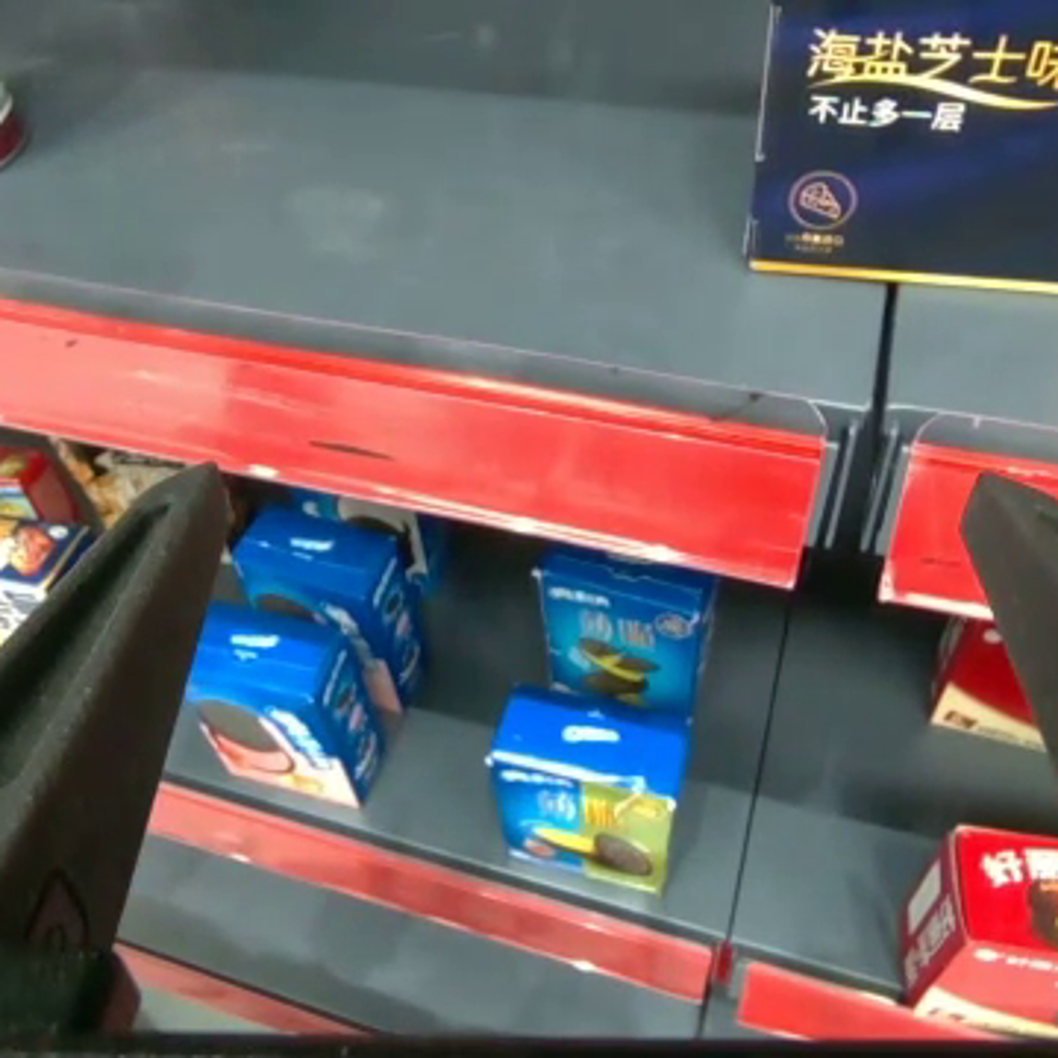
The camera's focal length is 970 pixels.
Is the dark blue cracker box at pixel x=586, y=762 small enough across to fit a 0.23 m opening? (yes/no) Yes
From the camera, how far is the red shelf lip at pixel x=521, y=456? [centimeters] 26.9 cm
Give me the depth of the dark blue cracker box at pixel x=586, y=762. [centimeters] 48.5 cm
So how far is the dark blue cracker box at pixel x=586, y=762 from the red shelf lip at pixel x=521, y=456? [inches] 10.2 in
